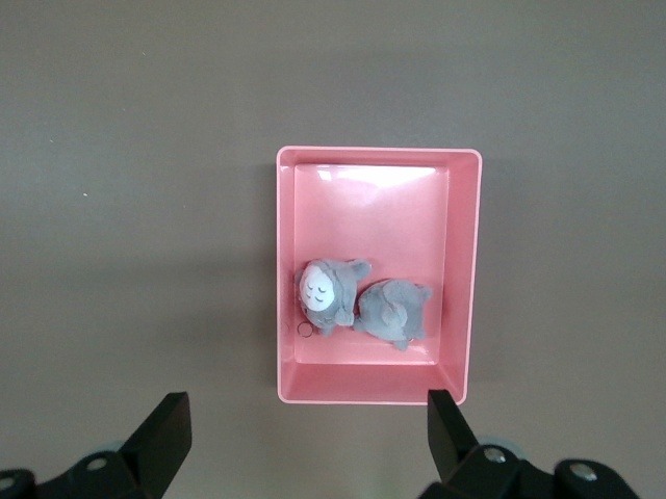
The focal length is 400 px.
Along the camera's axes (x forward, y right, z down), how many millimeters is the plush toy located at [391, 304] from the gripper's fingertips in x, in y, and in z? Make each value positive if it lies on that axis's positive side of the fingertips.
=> (355, 83, 8)
